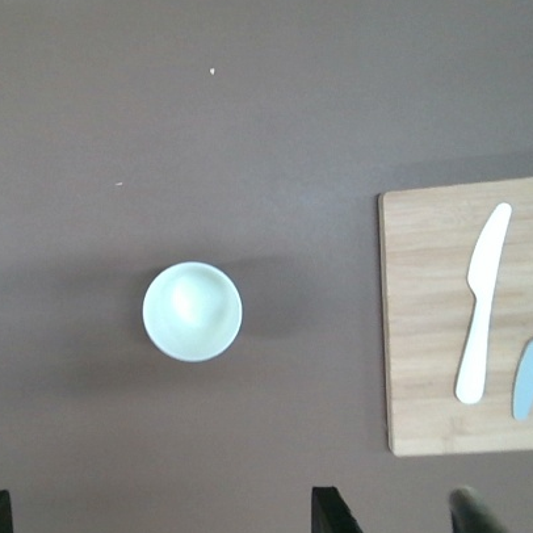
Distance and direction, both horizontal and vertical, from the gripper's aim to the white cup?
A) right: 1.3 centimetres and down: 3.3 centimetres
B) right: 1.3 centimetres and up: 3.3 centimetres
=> B
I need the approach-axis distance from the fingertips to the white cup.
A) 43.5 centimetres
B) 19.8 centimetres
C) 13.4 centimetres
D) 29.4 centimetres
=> D
